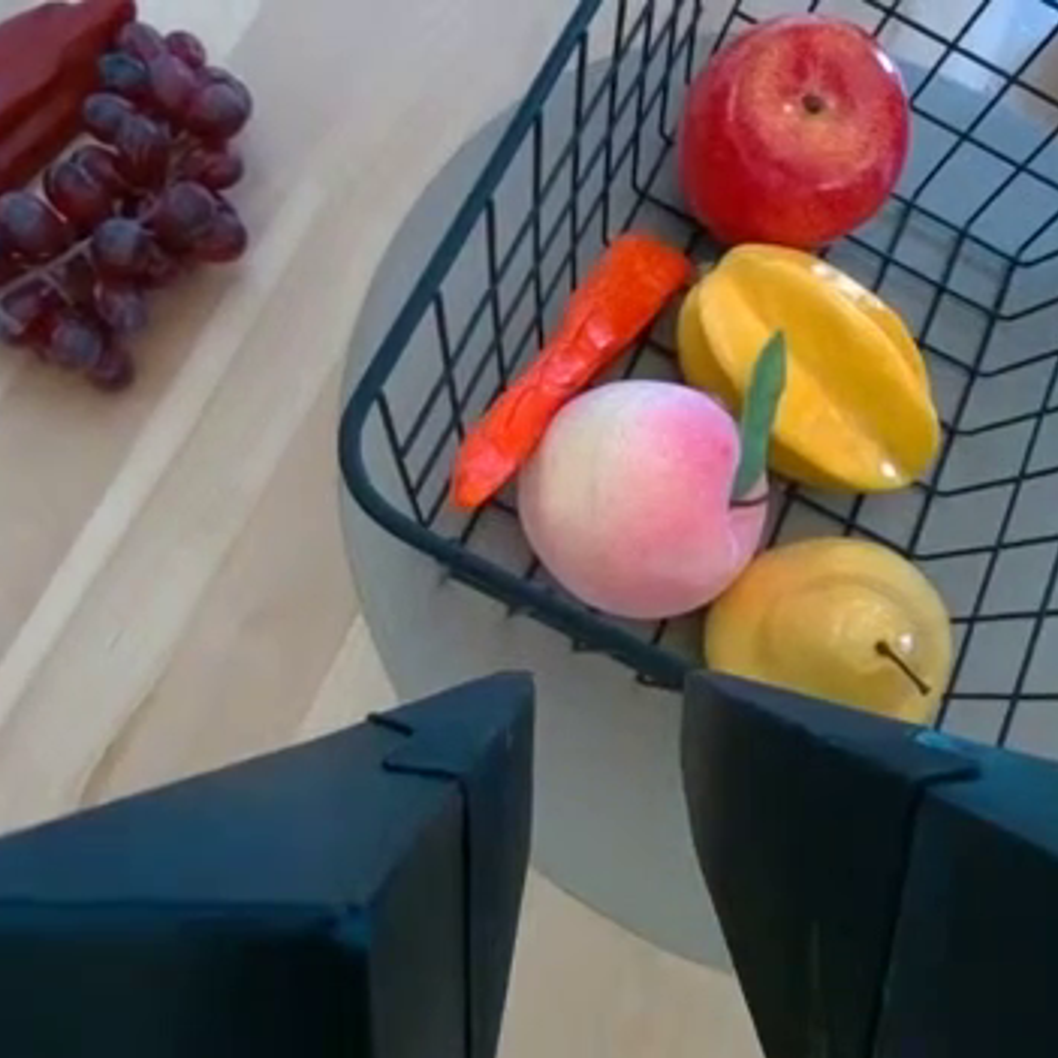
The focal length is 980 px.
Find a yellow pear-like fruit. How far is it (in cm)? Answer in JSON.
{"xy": [833, 622], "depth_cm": 27.7}
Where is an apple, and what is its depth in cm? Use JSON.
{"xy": [794, 131], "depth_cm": 32.6}
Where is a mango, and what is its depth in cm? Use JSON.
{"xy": [845, 363], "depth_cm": 32.0}
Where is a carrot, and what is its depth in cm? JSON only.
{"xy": [568, 372], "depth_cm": 31.9}
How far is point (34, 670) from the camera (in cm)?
31.2
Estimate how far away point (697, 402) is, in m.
0.30
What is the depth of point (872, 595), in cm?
28.3
